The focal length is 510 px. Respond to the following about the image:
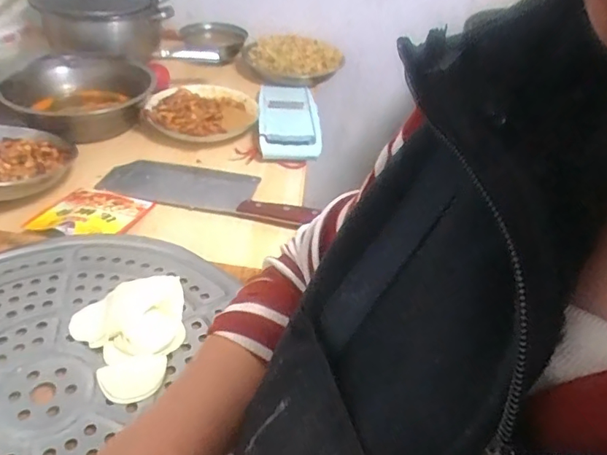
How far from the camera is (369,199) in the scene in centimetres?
25.5

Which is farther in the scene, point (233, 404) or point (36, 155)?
point (36, 155)

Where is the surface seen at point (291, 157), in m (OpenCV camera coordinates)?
(-0.020, -0.113, 0.827)

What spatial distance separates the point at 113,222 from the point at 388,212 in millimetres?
494

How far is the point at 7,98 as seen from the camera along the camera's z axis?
0.865 meters

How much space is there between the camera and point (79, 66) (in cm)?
95.1

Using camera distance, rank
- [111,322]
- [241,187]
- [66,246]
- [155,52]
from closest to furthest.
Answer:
1. [111,322]
2. [66,246]
3. [241,187]
4. [155,52]

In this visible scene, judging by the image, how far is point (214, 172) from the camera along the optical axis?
79.0 cm

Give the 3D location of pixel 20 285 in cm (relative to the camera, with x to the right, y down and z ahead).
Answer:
(-30.0, 6.2, 54.1)

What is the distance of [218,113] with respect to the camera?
2.926 feet

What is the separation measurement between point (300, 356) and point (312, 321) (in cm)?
1.7

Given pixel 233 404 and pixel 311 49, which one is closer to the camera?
pixel 233 404

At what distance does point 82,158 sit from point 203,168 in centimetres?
17.7

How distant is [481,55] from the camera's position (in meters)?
0.170

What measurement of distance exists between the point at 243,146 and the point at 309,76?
0.261 m

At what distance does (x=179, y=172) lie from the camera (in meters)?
0.795

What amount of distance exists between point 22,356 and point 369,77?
1.061 m

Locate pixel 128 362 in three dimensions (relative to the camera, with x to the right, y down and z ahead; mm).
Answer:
(-159, 122, 461)

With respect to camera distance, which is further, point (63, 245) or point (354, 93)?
point (354, 93)

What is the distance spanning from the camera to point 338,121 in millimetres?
1299

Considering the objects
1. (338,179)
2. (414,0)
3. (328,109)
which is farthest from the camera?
(338,179)

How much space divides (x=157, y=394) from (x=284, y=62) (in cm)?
77.5

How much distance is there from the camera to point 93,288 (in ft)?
1.786
